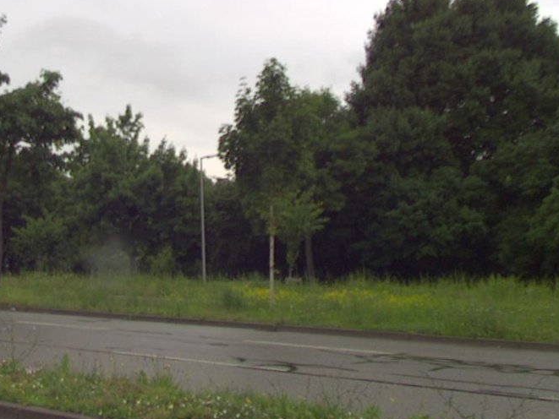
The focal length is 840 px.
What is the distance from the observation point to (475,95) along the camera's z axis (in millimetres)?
40876

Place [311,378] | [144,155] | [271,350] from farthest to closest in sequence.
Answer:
[144,155], [271,350], [311,378]

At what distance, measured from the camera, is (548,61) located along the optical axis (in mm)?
42849

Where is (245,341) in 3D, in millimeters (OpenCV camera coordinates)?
(-635, 2354, 15599)

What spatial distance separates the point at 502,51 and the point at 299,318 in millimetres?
26923

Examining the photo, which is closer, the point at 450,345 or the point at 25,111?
the point at 450,345

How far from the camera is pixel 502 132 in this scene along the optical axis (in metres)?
41.1

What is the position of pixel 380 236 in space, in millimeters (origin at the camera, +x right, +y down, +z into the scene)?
(4462, 1250, 40882)

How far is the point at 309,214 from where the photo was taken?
106 ft

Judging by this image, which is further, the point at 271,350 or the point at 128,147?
the point at 128,147

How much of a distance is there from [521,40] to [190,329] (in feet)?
96.3

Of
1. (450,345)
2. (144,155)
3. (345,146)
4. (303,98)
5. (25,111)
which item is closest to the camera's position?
(450,345)

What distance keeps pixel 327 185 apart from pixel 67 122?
16856mm

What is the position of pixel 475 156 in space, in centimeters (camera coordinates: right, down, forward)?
(838, -226, 4021)

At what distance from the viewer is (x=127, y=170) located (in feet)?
153

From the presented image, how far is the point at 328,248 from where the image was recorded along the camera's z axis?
4624 cm

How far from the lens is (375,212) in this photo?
41.2 meters

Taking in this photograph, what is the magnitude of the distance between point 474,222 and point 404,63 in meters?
8.74

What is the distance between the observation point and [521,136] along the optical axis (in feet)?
135

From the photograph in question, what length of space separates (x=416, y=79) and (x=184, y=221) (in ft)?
47.2

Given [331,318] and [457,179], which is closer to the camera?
[331,318]

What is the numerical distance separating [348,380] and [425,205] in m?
29.8

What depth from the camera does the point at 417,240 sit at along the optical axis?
4399cm
